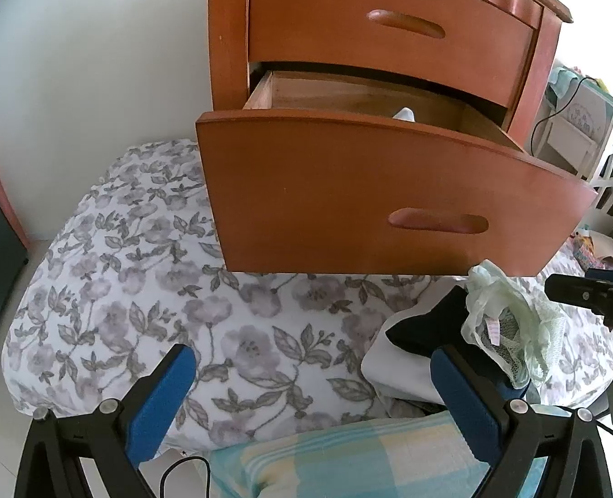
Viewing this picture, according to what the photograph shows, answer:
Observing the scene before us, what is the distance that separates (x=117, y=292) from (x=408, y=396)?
0.435 meters

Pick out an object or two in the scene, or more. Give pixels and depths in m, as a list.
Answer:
- checked pillow (358, 477): 0.135 m

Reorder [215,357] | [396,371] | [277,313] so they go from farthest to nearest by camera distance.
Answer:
[277,313], [215,357], [396,371]

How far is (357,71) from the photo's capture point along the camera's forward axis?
15.37 inches

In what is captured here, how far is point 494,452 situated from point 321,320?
1.030 feet

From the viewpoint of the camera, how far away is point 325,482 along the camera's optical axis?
5.35 inches

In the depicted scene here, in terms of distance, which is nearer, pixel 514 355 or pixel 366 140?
pixel 366 140

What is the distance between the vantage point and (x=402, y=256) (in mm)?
242

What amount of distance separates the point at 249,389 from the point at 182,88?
0.736m

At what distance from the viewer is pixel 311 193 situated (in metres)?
0.193

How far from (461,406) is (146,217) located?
0.559 meters

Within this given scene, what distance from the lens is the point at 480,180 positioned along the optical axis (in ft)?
0.587

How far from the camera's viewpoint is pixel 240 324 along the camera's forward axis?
0.347m

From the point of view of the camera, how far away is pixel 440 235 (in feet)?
0.729

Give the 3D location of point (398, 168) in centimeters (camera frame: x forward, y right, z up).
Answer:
(17.7, 6.2, 5.5)

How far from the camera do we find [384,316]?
0.367 meters

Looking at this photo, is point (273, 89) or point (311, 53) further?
point (273, 89)

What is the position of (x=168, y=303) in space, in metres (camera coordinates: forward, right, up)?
(0.358, -0.199, -0.075)
